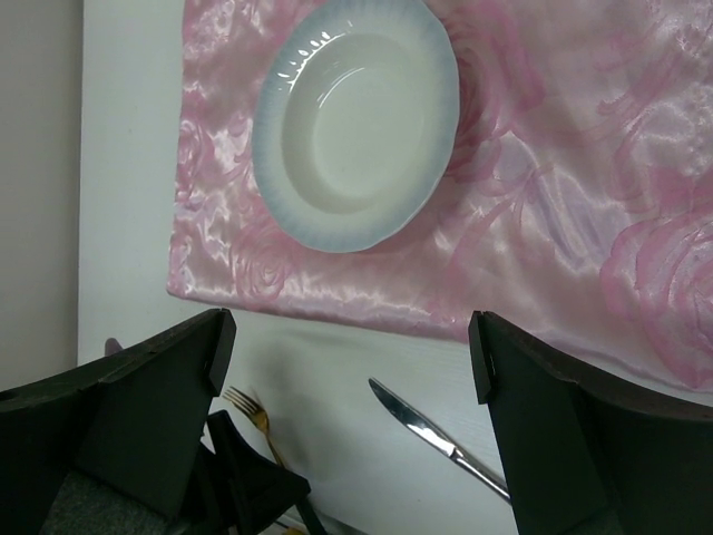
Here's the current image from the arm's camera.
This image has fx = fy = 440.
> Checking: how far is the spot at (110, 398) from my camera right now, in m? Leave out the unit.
0.084
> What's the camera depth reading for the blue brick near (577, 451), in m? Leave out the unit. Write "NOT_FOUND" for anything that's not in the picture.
NOT_FOUND
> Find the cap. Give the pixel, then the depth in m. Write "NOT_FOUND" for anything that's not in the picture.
NOT_FOUND
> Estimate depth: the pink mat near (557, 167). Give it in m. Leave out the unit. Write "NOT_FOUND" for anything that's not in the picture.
0.285
